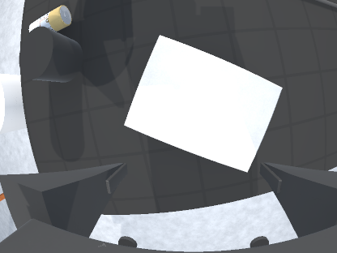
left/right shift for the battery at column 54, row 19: left: 14.8 cm
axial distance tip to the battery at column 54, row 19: 2.6 cm
